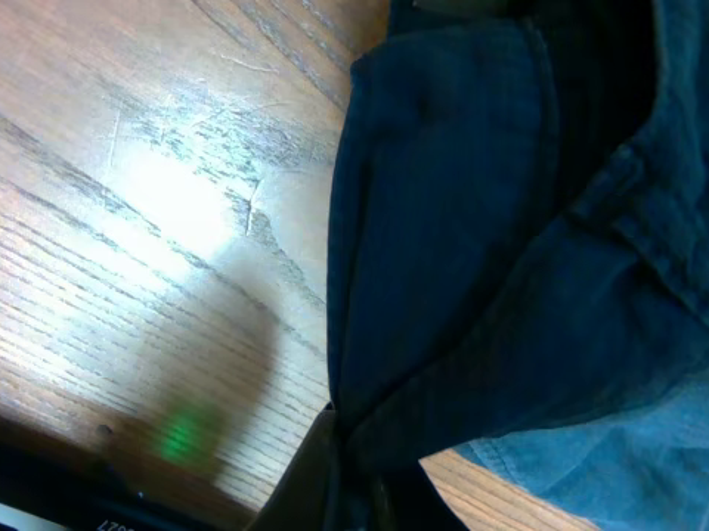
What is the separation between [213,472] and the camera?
0.762 ft

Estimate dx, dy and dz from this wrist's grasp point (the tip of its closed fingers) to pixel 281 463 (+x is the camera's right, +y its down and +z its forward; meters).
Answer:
(-0.035, 0.063, 0.138)

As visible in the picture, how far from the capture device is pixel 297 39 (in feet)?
0.51

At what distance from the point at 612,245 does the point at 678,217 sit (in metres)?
0.03

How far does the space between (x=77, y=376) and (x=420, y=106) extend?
0.18 metres

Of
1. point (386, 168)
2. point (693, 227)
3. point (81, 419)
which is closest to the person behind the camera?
point (386, 168)

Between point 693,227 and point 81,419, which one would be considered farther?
point 81,419

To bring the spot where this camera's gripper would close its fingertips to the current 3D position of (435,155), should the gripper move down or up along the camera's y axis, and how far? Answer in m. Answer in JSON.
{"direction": "up", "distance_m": 0.068}

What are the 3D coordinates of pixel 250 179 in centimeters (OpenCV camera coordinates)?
(-3.8, -3.1, 17.5)

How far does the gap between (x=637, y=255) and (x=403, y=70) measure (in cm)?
9.9

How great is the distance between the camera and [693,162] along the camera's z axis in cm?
16.1

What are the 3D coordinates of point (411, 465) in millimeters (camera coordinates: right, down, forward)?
(8, 30, 71)

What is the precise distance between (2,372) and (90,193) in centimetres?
9.4

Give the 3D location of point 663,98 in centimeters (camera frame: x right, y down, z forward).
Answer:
(10.1, -5.5, 15.5)

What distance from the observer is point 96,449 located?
0.22 meters

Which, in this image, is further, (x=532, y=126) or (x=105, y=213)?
(x=105, y=213)

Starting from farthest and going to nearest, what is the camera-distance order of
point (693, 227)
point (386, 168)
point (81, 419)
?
1. point (81, 419)
2. point (693, 227)
3. point (386, 168)

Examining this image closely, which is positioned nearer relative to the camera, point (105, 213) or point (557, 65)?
point (557, 65)

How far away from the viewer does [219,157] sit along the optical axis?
6.72 inches

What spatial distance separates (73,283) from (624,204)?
0.20 meters

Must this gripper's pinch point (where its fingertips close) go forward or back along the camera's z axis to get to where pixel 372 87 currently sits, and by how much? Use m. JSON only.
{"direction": "forward", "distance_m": 0.052}

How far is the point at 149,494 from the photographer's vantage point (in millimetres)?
235

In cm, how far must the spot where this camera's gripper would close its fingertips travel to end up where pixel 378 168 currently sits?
7.8

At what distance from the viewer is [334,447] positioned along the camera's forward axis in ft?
0.25

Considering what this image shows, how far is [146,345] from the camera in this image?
7.89 inches

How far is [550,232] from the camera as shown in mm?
155

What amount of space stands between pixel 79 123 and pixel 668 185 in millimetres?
201
